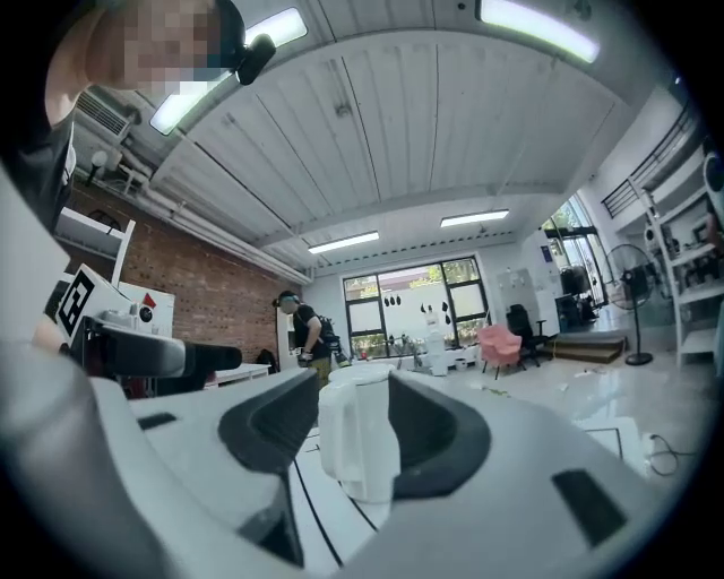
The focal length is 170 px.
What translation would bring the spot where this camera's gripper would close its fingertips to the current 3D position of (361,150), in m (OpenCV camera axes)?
(0.092, -1.514, 1.402)

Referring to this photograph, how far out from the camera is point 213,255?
7.139 feet

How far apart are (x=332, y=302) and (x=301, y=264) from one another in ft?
4.149

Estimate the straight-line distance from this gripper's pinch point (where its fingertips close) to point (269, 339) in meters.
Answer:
3.500

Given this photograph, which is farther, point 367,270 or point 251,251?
point 367,270

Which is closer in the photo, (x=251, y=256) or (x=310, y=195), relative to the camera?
(x=310, y=195)

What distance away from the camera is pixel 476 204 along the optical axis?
233.7 cm

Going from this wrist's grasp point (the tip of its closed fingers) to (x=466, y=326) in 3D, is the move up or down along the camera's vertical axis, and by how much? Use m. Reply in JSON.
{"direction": "down", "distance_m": 0.809}

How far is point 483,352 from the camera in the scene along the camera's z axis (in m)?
2.513

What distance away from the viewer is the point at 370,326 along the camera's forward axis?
4.269 m

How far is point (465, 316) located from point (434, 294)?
90.0 cm

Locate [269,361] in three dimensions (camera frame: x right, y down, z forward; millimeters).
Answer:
(-1404, 1208, 2595)

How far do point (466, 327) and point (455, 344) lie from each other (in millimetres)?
482

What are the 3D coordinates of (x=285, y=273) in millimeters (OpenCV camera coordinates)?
(-1492, -366, 3619)

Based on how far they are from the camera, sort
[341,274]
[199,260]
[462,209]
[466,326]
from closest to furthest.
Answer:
[199,260] < [462,209] < [466,326] < [341,274]

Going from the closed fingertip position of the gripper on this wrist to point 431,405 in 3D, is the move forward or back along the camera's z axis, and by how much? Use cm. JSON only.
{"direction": "back", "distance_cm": 4.1}

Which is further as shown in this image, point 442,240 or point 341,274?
point 341,274

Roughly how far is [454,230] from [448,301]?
166.4cm

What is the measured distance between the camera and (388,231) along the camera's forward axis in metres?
3.120

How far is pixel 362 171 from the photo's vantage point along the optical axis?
5.833 ft

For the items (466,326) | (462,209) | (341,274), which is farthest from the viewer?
(341,274)

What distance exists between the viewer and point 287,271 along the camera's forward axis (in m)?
3.573

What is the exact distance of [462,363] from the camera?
3007mm

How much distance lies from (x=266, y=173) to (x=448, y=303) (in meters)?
4.272

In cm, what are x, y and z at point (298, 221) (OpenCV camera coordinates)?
(-88.5, -110.2, 256.7)

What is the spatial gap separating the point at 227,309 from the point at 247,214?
1482 mm

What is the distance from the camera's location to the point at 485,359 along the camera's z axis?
8.091 feet
